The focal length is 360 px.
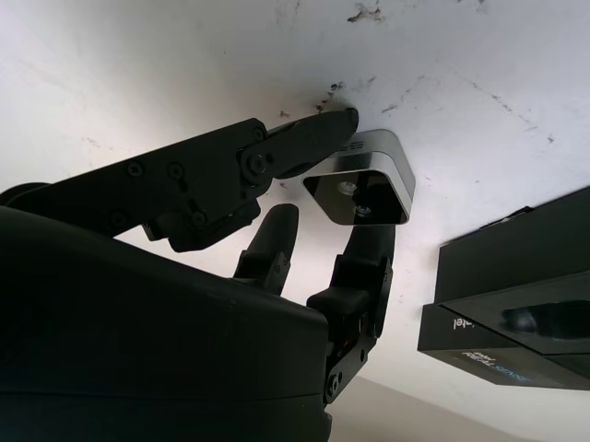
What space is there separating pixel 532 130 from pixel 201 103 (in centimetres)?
14.3

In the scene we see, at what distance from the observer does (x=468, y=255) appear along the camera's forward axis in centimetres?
19.2

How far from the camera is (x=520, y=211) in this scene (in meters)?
0.173

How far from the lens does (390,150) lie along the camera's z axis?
152mm

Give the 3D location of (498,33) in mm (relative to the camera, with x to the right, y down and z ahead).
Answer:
(60, -57, 109)

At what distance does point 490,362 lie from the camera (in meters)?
0.263

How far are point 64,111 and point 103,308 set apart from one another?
0.218 metres

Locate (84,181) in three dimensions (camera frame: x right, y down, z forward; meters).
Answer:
(-0.042, -0.008, 0.068)

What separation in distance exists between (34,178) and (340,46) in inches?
12.71

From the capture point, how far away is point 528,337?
202 mm

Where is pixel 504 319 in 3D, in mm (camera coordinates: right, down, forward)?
(108, 53, 192)

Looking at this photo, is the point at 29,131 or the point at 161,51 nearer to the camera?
the point at 161,51

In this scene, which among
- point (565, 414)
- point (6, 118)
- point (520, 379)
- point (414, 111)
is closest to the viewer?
point (414, 111)

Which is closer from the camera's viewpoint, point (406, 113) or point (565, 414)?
point (406, 113)

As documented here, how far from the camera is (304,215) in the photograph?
0.239m

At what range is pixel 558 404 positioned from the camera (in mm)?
475

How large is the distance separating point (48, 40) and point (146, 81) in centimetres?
4.8

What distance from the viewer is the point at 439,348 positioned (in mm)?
279

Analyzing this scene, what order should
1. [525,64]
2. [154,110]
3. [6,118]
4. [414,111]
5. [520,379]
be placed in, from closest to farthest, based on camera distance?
[525,64] → [414,111] → [154,110] → [6,118] → [520,379]

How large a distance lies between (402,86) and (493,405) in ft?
2.198

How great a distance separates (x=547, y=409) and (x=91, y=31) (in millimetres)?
678

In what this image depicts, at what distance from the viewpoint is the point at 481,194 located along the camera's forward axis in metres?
0.172

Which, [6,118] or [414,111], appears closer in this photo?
[414,111]
